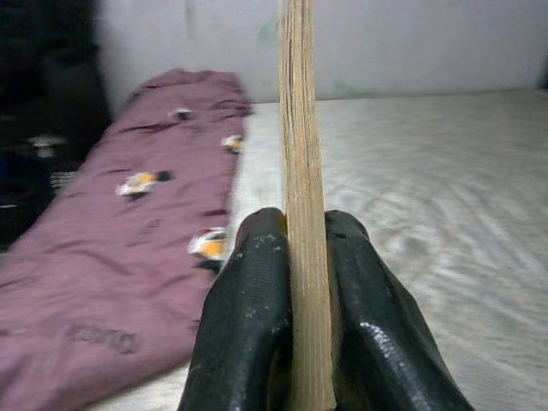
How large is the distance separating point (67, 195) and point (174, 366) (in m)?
0.623

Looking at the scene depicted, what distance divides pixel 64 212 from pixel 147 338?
510 mm

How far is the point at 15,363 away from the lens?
1.355ft

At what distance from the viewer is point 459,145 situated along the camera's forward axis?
105.0 centimetres

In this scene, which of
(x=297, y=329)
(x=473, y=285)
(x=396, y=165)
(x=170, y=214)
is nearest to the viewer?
(x=297, y=329)

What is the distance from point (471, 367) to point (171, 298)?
17.44 inches

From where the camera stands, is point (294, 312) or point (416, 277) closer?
point (294, 312)

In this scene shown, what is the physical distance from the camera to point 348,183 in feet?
2.880

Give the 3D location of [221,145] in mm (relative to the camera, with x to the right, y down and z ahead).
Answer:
(-169, -180, 1059)

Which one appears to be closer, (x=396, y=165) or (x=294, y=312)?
(x=294, y=312)

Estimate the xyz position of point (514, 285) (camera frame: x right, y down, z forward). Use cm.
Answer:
(39.6, 13.4, 57.7)

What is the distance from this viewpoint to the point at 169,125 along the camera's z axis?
46.25 inches

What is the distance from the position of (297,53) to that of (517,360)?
55.2 centimetres

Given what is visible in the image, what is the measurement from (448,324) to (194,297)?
1.289 feet

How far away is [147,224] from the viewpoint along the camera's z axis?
0.748 metres

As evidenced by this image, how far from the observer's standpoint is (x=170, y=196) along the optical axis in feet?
2.741

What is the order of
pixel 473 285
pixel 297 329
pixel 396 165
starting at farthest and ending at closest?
1. pixel 396 165
2. pixel 473 285
3. pixel 297 329

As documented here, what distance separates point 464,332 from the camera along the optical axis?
1.663 ft

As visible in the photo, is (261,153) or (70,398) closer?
(70,398)

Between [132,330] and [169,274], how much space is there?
0.140 metres

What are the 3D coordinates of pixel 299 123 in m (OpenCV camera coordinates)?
(0.006, -0.020, 0.087)

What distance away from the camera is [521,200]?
78.7 cm

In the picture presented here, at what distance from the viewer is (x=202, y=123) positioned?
3.887ft
